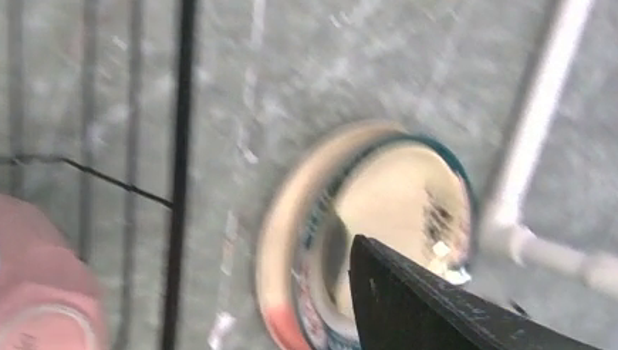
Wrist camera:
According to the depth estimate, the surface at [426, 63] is 54 cm from the camera.
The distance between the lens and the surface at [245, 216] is 45 cm.
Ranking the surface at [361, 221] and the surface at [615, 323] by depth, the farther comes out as the surface at [615, 323].
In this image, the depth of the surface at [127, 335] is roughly 41 cm.
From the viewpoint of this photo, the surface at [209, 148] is 42 cm away.
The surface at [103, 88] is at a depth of 37 cm.
